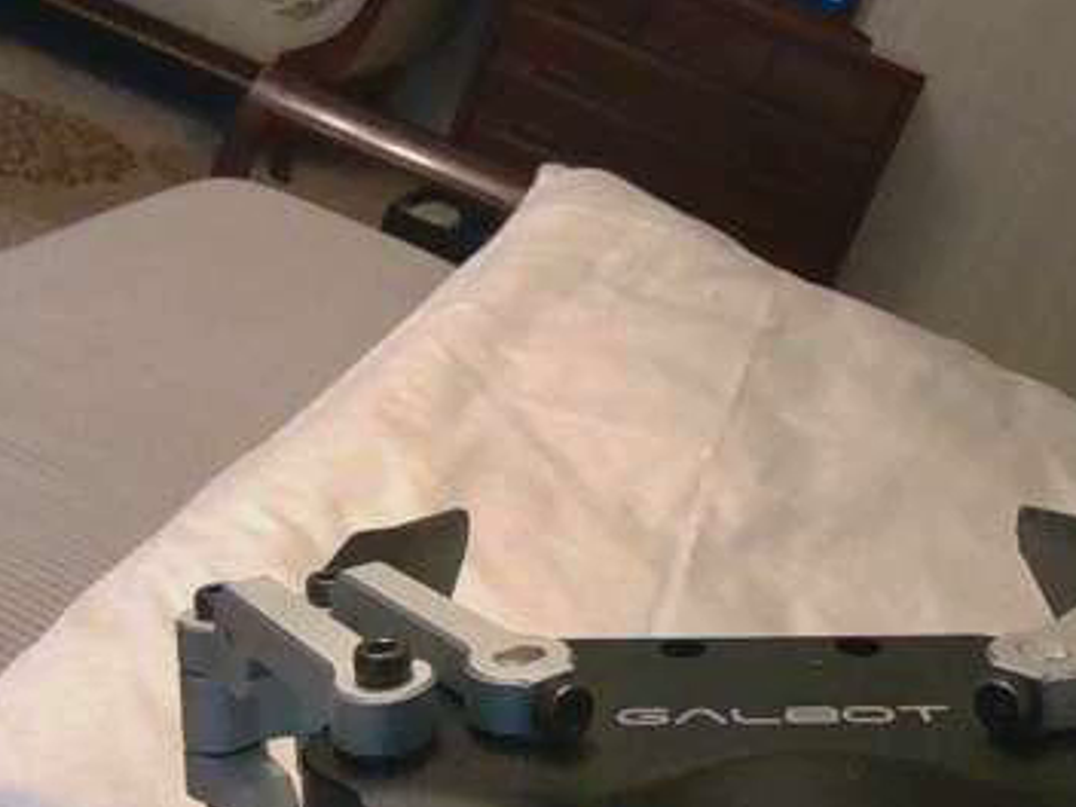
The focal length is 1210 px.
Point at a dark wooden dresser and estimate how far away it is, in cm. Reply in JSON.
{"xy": [631, 65], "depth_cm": 322.8}
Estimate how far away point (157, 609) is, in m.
0.64
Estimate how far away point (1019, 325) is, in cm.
378.8
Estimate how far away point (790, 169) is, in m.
3.24
